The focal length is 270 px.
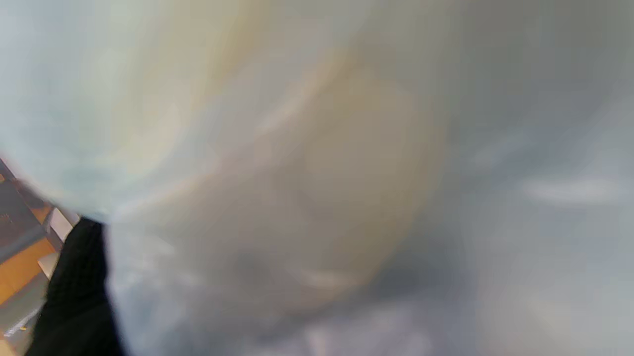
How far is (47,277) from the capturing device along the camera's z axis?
44.9cm

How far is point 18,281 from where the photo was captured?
0.449 metres

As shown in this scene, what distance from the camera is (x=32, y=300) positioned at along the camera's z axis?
0.430 m
